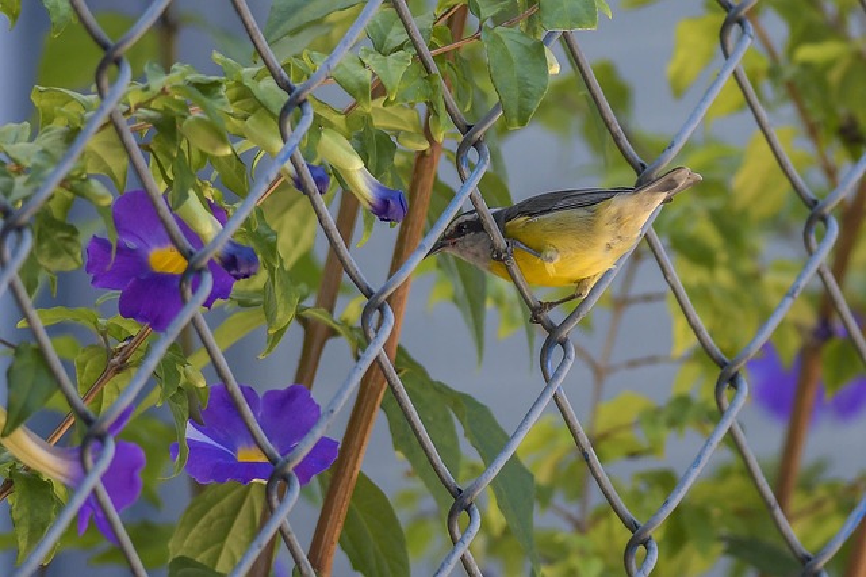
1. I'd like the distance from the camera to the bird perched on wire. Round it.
The camera is 69 cm from the bird perched on wire.
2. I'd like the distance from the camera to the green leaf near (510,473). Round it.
The camera is 66 cm from the green leaf near (510,473).
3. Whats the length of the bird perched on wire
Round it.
About 11 cm, I think.
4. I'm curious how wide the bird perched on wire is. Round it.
It measures about 4 cm.
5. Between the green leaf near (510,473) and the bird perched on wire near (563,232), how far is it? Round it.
Somewhere around 10 cm.
